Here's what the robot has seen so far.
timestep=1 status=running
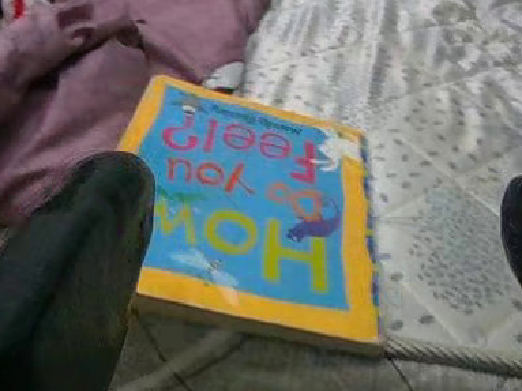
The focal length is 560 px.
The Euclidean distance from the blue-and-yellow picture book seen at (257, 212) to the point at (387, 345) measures 4.1in.
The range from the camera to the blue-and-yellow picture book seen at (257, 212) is 13.1in.
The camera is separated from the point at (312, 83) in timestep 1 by 18.8in.
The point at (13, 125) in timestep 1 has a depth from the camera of 13.0in.
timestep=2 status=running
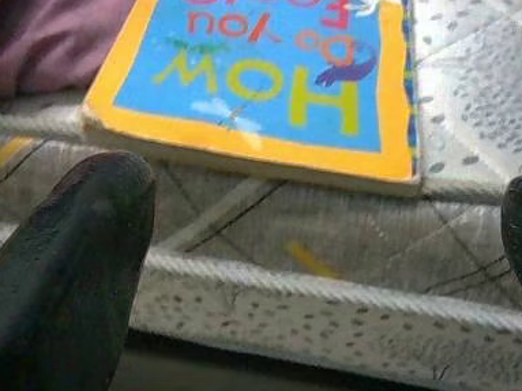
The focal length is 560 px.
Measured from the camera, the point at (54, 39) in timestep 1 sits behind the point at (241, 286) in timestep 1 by 1.9in.
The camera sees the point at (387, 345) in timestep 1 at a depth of 11.8in.
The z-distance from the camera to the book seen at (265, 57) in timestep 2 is 12.0in.
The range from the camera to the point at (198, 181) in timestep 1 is 13.4in.
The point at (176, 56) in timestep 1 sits 16.7in from the camera.
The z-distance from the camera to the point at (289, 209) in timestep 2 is 11.3in.
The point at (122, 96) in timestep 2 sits 10.9in from the camera.
